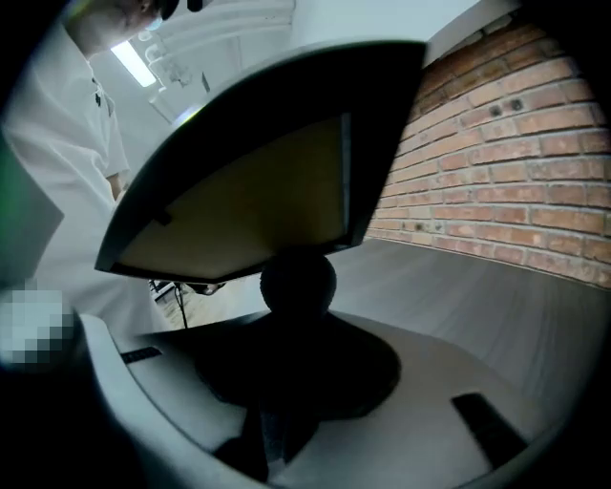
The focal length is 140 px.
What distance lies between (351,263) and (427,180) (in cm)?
47.2

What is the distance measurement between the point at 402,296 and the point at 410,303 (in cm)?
3.3

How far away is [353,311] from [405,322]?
0.121 metres

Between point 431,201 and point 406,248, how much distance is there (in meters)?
0.235

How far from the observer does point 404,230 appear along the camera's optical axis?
642mm

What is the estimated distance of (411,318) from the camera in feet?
0.783

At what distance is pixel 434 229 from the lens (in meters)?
0.474

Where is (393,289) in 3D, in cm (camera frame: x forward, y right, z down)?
(35.3, 24.9, 13.5)

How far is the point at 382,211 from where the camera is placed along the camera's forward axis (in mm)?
767

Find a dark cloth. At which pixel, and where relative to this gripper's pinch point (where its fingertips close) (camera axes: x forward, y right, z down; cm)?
[298, 279], offset (-3.3, 0.4, -3.3)

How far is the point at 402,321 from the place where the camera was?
24.2cm

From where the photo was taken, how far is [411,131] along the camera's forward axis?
0.428 meters

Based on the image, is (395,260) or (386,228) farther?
(386,228)

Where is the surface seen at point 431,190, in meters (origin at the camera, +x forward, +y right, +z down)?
(0.449, 0.507, -0.203)

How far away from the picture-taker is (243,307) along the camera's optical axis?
0.460 metres

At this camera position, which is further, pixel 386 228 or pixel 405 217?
pixel 386 228

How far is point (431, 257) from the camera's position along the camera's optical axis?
44.0 centimetres
